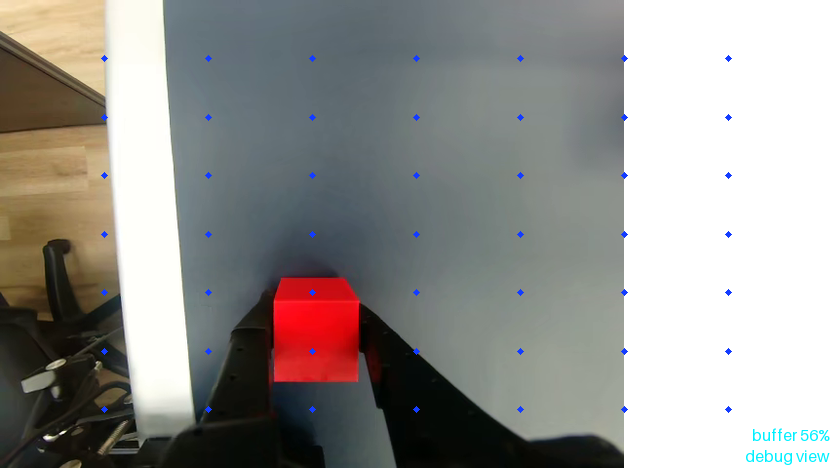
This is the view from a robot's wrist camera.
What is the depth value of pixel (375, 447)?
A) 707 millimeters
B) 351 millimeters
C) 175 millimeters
C
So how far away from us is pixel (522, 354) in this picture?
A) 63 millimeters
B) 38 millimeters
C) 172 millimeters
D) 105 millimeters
C
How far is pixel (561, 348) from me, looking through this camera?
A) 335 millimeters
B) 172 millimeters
B
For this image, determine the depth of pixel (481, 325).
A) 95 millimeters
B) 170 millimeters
B
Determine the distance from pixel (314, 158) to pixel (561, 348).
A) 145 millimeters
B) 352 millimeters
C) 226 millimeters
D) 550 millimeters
C
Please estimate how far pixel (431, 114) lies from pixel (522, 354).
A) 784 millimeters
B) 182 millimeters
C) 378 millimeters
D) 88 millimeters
B
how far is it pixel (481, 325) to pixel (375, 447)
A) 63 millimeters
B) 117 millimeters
B
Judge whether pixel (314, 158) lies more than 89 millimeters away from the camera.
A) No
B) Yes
B
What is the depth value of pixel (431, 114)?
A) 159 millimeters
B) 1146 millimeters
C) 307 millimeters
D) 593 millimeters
A
